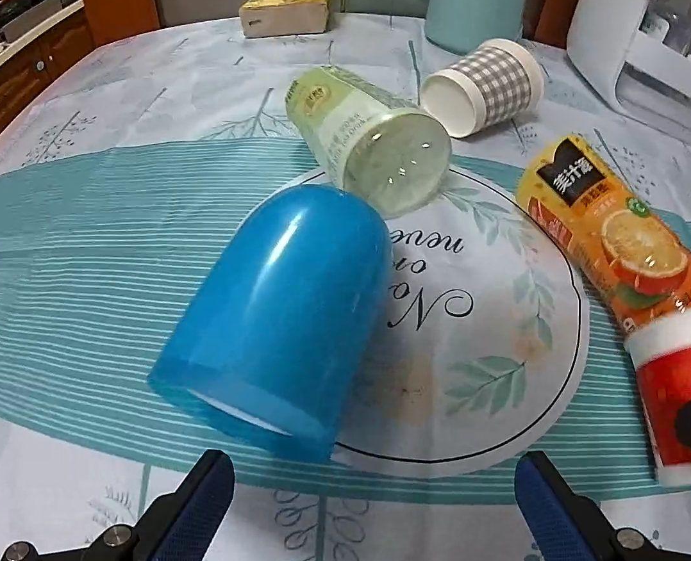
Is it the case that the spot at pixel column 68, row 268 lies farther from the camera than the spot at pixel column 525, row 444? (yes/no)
Yes.

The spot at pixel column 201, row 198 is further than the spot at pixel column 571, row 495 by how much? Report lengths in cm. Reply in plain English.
Measured from the camera, the spot at pixel column 201, row 198 sits behind the spot at pixel column 571, row 495 by 16.6 centimetres.

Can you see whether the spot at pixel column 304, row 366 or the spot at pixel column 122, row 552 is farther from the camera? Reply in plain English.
Comparing the spot at pixel column 122, row 552 and the spot at pixel column 304, row 366, the more distant object is the spot at pixel column 304, row 366.

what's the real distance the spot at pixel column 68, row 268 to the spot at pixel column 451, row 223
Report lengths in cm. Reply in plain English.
A straight line from the spot at pixel column 68, row 268 to the spot at pixel column 451, row 223 would be 24.0 centimetres long.

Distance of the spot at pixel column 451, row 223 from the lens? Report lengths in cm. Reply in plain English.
The camera sees the spot at pixel column 451, row 223 at a depth of 22.3 centimetres.

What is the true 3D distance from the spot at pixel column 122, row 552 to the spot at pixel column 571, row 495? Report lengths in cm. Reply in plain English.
Taking depth into account, the spot at pixel column 122, row 552 and the spot at pixel column 571, row 495 are 10.5 centimetres apart.

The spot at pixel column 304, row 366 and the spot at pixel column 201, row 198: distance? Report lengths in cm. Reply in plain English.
The spot at pixel column 201, row 198 lies at a distance from the spot at pixel column 304, row 366 of about 16.4 centimetres.

